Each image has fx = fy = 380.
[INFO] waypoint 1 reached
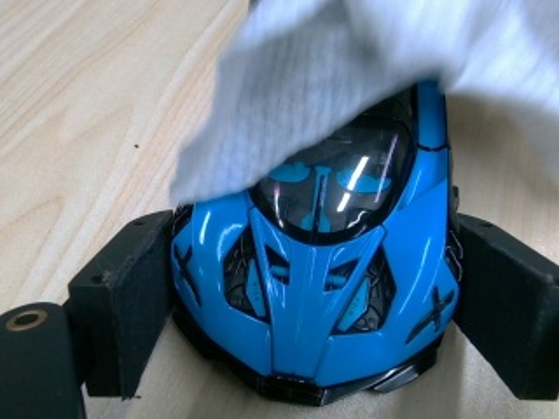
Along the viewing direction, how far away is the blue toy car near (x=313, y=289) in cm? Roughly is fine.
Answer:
Roughly 8 centimetres
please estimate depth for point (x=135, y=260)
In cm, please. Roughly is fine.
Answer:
Roughly 7 centimetres
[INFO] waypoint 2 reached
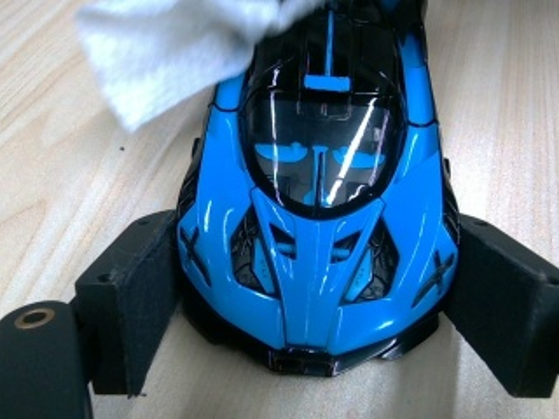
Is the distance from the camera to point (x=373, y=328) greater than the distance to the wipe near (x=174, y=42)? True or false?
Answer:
False
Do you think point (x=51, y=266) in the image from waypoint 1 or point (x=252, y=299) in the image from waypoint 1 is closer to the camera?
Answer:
Point (x=252, y=299) in the image from waypoint 1
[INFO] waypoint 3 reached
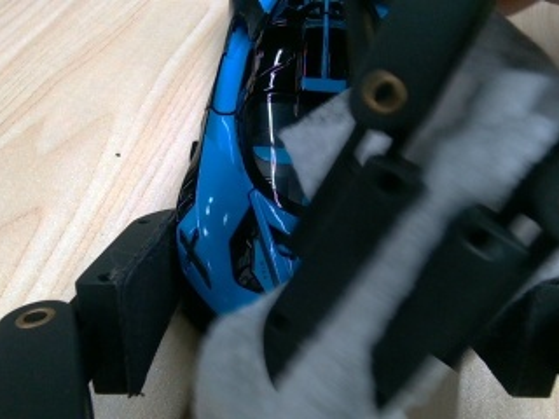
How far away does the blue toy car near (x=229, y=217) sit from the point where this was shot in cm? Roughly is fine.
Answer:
Roughly 8 centimetres
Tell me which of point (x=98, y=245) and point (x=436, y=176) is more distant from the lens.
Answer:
Point (x=98, y=245)
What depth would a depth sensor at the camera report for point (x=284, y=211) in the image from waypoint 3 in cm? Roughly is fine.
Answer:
Roughly 8 centimetres
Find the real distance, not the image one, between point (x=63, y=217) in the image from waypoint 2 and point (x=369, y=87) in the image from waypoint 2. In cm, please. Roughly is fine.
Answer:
Roughly 10 centimetres
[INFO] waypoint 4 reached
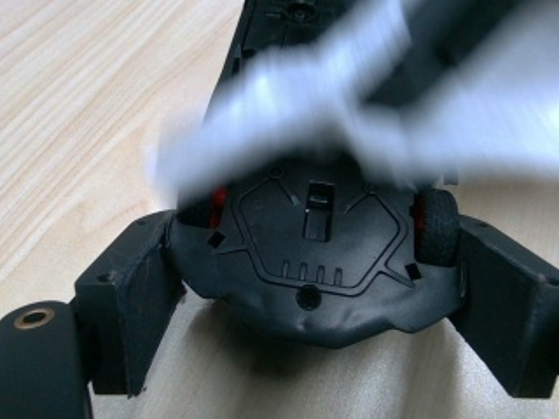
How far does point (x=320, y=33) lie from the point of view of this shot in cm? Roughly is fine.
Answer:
Roughly 10 centimetres
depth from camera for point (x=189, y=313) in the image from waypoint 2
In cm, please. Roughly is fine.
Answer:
Roughly 9 centimetres
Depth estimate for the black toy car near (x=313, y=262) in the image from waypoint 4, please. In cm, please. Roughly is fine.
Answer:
Roughly 7 centimetres
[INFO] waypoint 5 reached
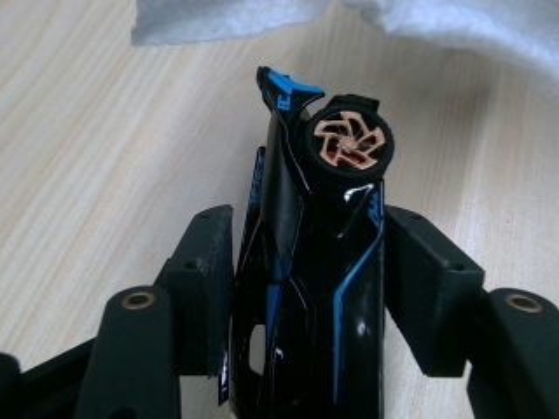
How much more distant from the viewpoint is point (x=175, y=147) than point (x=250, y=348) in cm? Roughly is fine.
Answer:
Roughly 9 centimetres
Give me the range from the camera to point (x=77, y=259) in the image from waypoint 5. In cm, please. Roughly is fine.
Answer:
Roughly 15 centimetres
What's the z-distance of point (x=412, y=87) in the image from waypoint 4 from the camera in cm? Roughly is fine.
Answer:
Roughly 7 centimetres
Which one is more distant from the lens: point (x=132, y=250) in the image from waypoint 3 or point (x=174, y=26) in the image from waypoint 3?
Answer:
Point (x=174, y=26) in the image from waypoint 3
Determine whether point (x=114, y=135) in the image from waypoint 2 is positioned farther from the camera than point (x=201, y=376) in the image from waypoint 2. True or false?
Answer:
True
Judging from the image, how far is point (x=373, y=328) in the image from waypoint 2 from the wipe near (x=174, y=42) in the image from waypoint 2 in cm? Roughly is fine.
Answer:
Roughly 9 centimetres
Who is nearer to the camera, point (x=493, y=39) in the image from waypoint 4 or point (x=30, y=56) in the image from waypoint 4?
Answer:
Point (x=493, y=39) in the image from waypoint 4
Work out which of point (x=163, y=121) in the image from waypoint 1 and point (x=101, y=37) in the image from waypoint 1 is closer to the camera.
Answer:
Point (x=163, y=121) in the image from waypoint 1
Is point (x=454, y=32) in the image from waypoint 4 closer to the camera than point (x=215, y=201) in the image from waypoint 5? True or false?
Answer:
True
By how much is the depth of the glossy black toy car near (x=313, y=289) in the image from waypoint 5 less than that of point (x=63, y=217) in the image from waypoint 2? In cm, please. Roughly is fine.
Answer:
4 centimetres
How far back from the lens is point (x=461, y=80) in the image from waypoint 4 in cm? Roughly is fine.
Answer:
Roughly 8 centimetres
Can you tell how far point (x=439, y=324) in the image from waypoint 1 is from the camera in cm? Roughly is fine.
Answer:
Roughly 8 centimetres
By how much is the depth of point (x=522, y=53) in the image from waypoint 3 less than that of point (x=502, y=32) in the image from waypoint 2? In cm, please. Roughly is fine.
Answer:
10 centimetres
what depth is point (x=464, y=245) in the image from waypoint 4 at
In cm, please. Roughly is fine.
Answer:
Roughly 8 centimetres
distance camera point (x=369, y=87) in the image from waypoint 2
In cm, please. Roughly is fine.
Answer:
Roughly 9 centimetres
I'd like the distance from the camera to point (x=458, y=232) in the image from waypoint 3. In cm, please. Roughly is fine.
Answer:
Roughly 5 centimetres
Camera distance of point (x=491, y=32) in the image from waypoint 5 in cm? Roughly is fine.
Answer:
Roughly 10 centimetres
